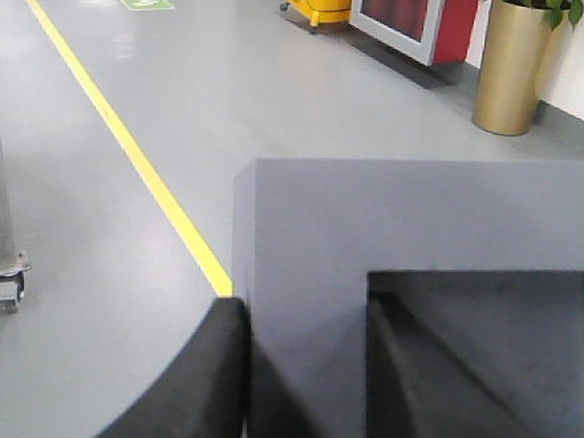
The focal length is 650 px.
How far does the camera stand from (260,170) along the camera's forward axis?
0.111 meters

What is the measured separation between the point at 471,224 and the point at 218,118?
2.565 meters

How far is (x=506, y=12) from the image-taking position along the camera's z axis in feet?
8.171

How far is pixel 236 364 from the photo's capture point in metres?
0.099

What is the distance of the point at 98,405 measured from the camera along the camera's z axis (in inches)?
54.28

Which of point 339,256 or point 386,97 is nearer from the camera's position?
point 339,256

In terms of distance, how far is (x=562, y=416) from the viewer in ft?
0.414

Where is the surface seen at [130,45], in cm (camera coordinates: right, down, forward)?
(-80.6, -86.7, 325.1)

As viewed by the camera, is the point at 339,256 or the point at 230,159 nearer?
the point at 339,256

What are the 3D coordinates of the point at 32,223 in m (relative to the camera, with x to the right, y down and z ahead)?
(-0.739, 0.011, 1.900)

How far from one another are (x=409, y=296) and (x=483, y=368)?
0.065 ft

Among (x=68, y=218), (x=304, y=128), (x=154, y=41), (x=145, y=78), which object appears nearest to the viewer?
(x=68, y=218)

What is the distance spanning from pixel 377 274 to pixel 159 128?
97.05 inches

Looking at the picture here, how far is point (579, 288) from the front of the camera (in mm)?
124

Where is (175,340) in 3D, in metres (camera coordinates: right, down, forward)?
(-0.269, 0.281, 1.556)

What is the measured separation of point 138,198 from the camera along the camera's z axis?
2.064 meters

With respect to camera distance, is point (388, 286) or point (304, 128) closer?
point (388, 286)

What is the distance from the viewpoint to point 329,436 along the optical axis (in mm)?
111

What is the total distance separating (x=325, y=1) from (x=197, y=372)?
12.208ft

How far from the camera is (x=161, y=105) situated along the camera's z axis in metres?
2.676

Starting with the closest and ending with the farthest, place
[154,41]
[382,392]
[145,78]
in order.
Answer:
[382,392] → [145,78] → [154,41]

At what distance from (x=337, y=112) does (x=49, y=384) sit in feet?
5.714

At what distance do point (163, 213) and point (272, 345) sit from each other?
193.0 cm
